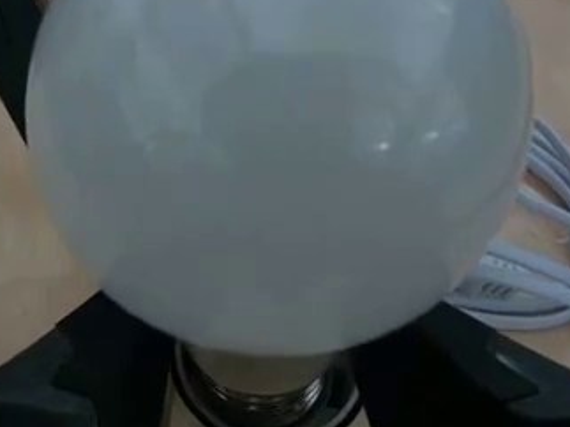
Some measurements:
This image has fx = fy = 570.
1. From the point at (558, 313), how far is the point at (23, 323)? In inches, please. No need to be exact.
8 inches
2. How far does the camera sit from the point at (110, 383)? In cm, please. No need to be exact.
6 centimeters
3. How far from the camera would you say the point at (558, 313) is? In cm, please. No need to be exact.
23 centimeters
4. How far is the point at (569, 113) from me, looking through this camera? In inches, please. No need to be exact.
13 inches
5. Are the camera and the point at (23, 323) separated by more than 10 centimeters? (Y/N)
Y
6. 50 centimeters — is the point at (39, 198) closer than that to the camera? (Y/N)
Y
